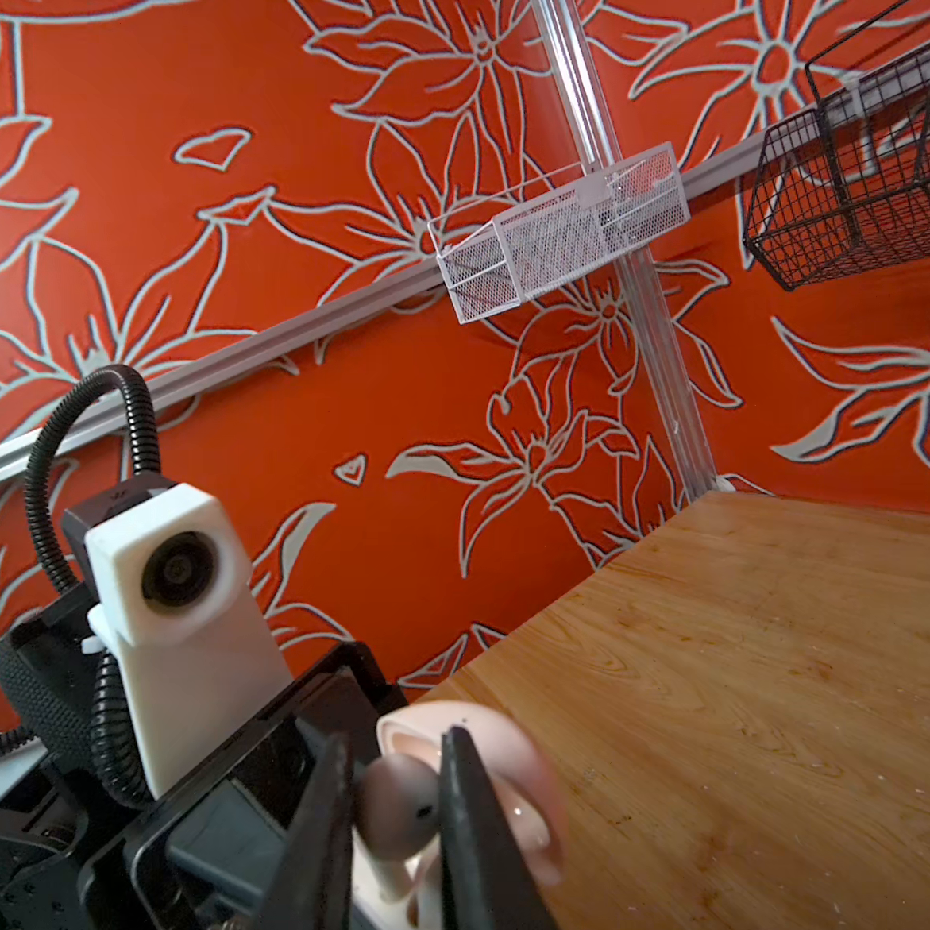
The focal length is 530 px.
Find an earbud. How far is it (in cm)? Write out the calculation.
Location: (398, 784)
Edges: (395, 754), (398, 898)
Apparent size = √((398 − 395)² + (898 − 754)²) = 144 px
Physical size ≈ 2.5 cm
Depth = focal length × physical size ÷ apparent size = 530 × 2.5 ÷ 144 = 9.2 cm
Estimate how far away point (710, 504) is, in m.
0.770
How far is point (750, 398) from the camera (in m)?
0.718
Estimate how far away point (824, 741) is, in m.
0.388
